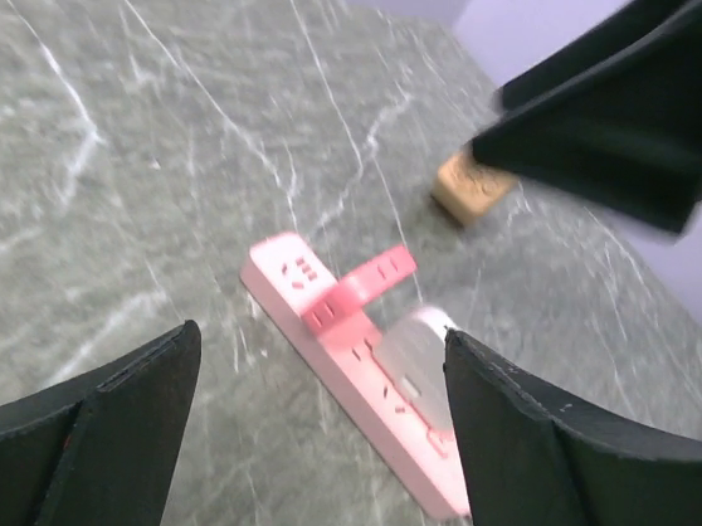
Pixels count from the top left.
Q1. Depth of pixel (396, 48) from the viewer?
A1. 0.682 meters.

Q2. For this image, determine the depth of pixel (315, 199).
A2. 0.410 meters.

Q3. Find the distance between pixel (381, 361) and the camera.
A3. 0.306 meters.

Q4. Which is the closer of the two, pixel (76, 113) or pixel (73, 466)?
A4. Pixel (73, 466).

